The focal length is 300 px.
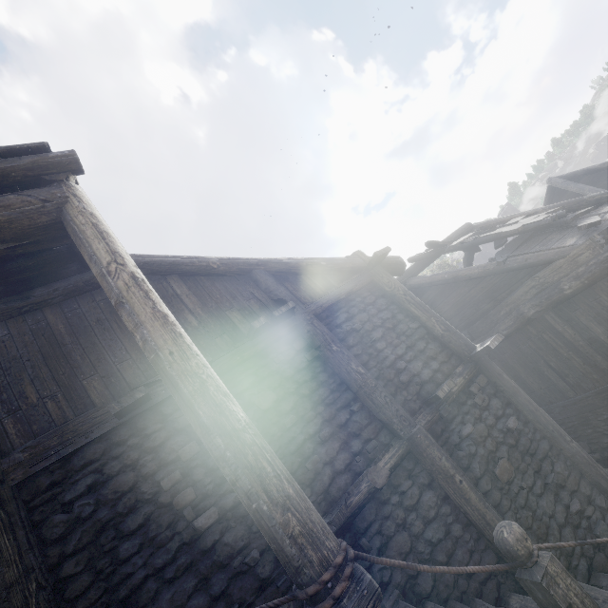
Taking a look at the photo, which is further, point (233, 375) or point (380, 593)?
point (233, 375)

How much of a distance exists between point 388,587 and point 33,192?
6.59 metres

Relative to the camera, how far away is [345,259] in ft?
23.5

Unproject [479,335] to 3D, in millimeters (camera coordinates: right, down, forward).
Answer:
(5567, 1011, 9656)

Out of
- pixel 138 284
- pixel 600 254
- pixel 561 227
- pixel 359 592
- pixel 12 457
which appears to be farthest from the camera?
pixel 561 227

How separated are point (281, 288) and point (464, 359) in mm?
4077

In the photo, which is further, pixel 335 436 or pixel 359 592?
pixel 335 436

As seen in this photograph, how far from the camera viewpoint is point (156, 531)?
150 inches

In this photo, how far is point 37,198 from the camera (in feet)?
11.5

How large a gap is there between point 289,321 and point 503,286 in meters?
6.48

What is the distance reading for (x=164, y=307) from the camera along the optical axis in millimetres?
3227

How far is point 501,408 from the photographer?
5891mm

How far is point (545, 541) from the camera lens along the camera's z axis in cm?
474

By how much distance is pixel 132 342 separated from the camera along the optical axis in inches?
200

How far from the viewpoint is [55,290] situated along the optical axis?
5.14 metres

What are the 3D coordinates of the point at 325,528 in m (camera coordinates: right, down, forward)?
(0.17, 1.76, 2.38)

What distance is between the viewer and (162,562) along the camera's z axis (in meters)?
3.66

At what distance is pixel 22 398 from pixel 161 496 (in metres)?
2.41

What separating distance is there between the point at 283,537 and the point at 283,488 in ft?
1.02

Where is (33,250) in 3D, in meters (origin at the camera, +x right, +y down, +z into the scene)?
(-4.05, -0.80, 4.56)

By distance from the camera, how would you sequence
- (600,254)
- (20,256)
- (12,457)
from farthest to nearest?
(600,254) → (20,256) → (12,457)

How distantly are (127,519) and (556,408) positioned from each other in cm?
1026

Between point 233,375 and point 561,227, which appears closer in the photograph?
point 233,375
